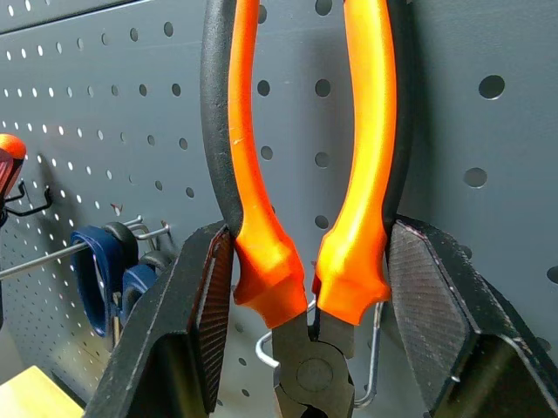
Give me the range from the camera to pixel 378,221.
roughly 8.5cm

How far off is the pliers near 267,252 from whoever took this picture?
roughly 8.5cm

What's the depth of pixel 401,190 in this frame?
roughly 8.7cm

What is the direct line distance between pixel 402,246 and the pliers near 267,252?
roughly 3.4cm

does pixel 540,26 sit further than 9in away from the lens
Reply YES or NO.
NO

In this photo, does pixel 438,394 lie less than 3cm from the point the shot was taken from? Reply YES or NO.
NO

